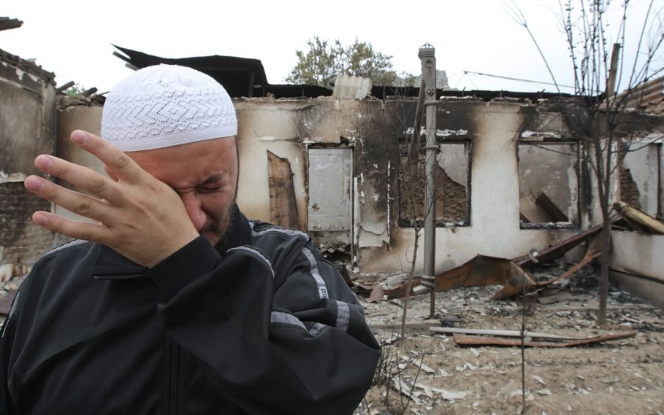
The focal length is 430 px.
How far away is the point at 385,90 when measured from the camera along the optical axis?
31.5ft

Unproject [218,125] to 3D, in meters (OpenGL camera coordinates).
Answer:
(-0.26, 0.19, -0.99)

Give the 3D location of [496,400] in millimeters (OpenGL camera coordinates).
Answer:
(1466, -1721, -3825)

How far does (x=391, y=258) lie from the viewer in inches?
349

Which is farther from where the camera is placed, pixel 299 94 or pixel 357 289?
pixel 299 94

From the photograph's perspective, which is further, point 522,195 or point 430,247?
point 522,195

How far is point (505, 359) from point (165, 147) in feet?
15.7

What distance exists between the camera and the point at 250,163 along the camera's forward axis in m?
8.78

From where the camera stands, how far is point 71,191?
658mm

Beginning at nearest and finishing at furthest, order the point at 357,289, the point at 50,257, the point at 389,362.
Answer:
the point at 50,257 < the point at 389,362 < the point at 357,289

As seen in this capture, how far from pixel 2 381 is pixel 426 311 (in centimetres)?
635

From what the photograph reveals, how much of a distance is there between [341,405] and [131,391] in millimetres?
448

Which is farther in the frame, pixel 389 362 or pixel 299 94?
pixel 299 94

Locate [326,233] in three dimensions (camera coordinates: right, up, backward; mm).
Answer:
(-112, -545, -9164)

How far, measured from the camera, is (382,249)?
29.1 feet

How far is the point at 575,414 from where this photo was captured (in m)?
3.59

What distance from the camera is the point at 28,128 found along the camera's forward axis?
7.67 m

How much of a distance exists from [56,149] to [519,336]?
8906 millimetres

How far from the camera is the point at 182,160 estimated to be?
0.91 m

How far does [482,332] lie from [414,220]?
1.81 m

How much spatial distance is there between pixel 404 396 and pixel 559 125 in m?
7.36

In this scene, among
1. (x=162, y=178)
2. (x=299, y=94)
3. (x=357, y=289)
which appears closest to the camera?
(x=162, y=178)

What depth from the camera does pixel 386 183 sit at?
8.83 m
